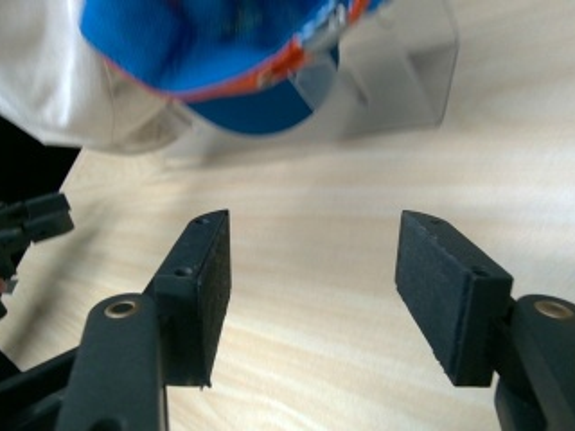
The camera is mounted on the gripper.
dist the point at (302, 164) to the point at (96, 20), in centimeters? 15.8 centimeters.
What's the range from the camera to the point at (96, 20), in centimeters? 15.8 centimeters.
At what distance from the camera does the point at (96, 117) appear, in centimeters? 23.7 centimeters.
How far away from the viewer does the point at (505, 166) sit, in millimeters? 191 millimeters.
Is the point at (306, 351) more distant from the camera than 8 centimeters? Yes.
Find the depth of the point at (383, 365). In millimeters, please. 184 millimeters.
